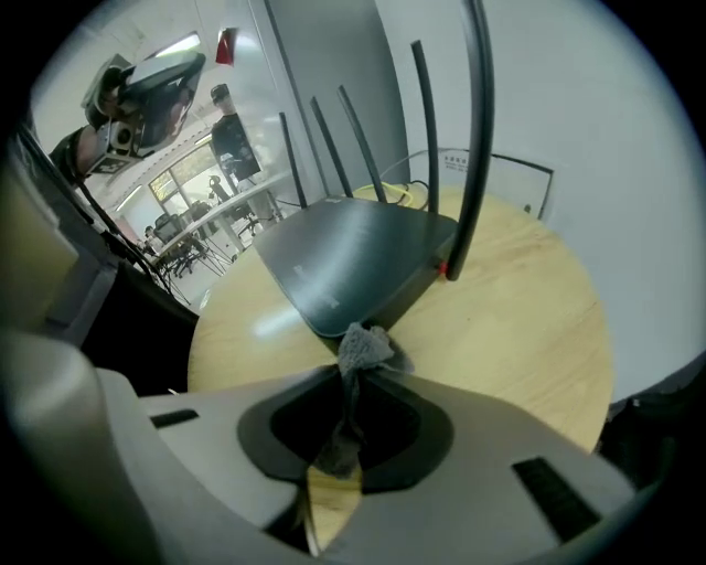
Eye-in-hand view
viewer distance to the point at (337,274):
13.7 cm
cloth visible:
Yes
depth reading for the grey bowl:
Can't see any grey bowl
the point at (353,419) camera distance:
9.2 cm
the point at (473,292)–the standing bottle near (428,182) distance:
Can't see any standing bottle
